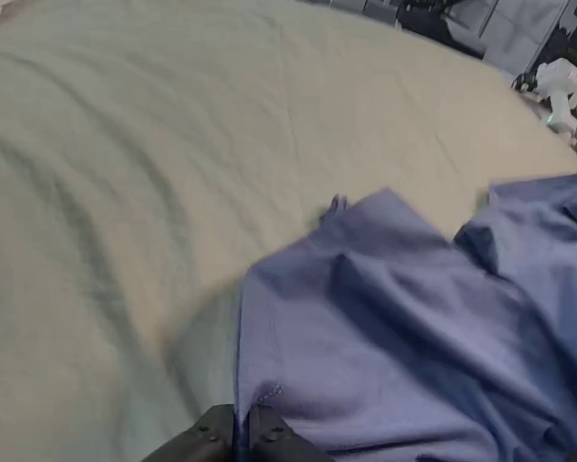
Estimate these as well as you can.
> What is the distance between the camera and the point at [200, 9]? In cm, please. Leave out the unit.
55.7
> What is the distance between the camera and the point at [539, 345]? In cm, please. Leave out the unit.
21.9
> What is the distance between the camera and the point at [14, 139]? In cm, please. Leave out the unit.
25.1
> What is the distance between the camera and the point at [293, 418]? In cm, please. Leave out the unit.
16.9
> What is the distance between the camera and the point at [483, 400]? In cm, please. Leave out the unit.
19.1
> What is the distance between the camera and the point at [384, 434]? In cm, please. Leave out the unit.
16.7
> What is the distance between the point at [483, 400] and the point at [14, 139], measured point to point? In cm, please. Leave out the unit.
44.5
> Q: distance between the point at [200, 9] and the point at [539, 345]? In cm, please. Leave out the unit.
70.7
